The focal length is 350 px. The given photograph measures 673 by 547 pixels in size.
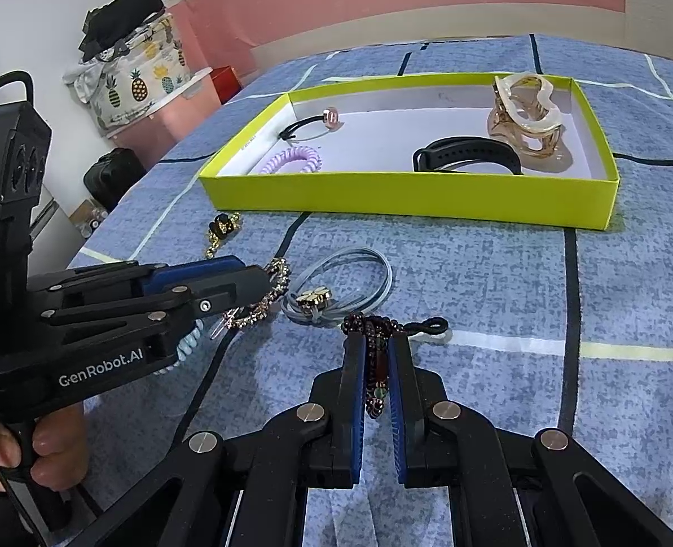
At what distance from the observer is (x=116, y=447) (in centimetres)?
14.9

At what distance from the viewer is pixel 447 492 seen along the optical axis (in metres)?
0.10

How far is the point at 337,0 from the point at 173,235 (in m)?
1.43

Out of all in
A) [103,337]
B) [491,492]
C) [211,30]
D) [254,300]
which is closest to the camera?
[491,492]

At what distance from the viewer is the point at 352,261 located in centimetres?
18.7

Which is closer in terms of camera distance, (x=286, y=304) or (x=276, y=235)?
(x=286, y=304)

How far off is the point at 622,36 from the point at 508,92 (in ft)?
4.18

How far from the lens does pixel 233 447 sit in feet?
0.23

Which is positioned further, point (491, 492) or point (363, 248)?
point (363, 248)

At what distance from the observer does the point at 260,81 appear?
1.672ft

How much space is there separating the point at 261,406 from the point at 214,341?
0.166 ft

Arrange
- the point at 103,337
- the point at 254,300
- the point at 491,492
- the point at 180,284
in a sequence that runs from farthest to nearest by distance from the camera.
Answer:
the point at 254,300, the point at 180,284, the point at 103,337, the point at 491,492

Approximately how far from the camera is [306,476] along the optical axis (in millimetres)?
64

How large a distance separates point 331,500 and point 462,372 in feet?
0.24

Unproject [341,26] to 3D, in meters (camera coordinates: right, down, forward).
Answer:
(-0.006, -1.077, 1.247)

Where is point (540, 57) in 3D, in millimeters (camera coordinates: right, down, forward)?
(234, -255, 298)

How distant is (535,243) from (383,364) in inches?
4.09

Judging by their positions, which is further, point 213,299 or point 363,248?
point 363,248

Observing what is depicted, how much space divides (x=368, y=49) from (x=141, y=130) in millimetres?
1215

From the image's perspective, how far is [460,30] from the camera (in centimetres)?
105.0

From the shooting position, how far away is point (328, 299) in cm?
16.2

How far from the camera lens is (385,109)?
0.29 metres

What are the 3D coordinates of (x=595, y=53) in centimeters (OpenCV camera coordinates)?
(31.7, -27.5, 27.7)
